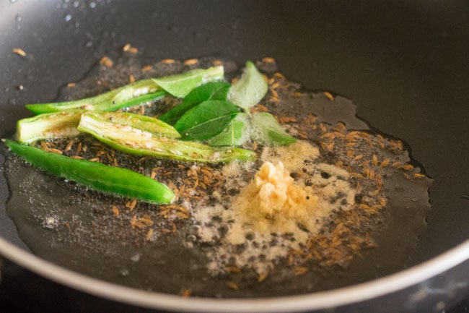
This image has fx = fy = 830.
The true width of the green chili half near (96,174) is 0.9 centimeters.
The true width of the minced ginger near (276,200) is 2.4 centimeters.
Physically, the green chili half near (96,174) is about 6.1 centimeters in length.
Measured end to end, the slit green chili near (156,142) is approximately 6.3 centimeters.
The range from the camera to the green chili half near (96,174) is 28.2 centimeters.
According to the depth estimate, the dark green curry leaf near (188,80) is 31.8 centimeters from the camera.
